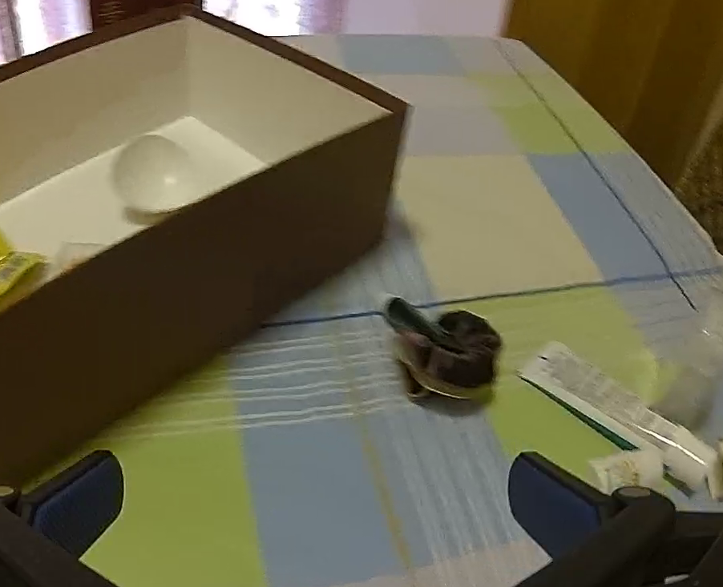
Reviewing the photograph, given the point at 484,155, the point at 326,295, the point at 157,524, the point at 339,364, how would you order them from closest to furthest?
the point at 157,524 < the point at 339,364 < the point at 326,295 < the point at 484,155

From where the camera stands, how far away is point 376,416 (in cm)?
34.1

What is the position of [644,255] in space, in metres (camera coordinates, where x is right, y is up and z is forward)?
(0.248, 0.034, 0.480)

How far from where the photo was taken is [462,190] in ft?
1.66

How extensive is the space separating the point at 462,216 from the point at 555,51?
0.50m

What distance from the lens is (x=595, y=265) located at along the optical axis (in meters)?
0.46

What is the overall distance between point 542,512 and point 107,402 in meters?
0.25

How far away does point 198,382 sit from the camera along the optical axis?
34.1cm

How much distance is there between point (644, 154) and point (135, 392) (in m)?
1.03

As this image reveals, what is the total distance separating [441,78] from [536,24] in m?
0.25

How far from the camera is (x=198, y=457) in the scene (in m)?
0.31

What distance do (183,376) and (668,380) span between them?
299 millimetres

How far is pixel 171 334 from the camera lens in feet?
1.01

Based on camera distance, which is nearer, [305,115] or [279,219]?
[279,219]

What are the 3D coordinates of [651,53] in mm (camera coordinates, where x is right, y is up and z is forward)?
(492, 403, 860)

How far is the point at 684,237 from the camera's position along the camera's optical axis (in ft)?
1.67

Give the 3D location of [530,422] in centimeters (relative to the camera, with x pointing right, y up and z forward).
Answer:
(10.4, -7.8, 35.1)

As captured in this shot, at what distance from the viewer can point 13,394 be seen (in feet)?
0.77

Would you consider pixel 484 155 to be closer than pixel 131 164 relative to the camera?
No

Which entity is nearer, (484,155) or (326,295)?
(326,295)

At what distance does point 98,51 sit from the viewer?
16.46 inches

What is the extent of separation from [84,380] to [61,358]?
24 millimetres

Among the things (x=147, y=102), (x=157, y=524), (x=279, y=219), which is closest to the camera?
(x=157, y=524)
